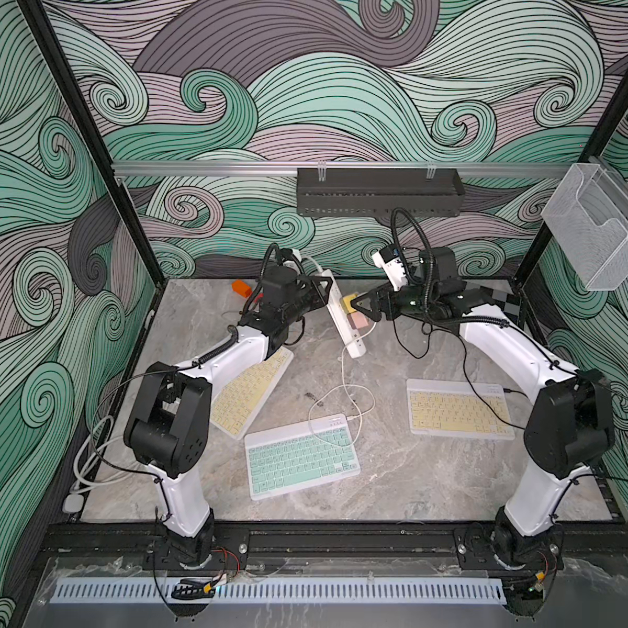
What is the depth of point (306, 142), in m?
0.950
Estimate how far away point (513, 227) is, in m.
1.142
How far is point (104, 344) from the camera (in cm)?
97.9
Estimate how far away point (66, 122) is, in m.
0.840
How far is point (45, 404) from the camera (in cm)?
77.2
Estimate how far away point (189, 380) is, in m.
0.514
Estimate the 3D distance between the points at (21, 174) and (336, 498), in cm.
89.5
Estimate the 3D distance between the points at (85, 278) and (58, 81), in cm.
42.0
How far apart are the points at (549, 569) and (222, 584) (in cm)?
60.8
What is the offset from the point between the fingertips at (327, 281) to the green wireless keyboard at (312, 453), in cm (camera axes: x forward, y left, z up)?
-2.5, 3.5, -39.8
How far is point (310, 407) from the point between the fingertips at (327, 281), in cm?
31.5
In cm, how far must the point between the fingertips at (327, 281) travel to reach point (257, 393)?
32.2
